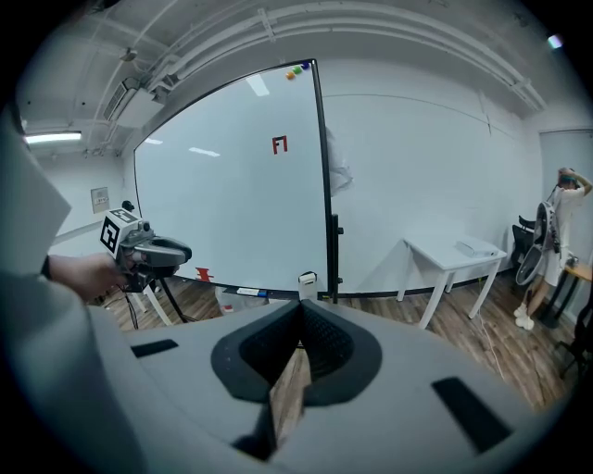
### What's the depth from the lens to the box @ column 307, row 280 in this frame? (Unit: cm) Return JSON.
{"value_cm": 47.0}

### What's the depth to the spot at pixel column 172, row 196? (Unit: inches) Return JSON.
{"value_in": 21.5}

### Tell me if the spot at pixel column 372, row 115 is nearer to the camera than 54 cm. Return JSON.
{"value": false}

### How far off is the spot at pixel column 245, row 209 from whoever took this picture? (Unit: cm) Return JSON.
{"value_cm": 49.9}

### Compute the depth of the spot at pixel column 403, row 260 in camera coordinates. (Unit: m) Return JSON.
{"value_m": 1.276}

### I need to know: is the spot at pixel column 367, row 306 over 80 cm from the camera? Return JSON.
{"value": true}

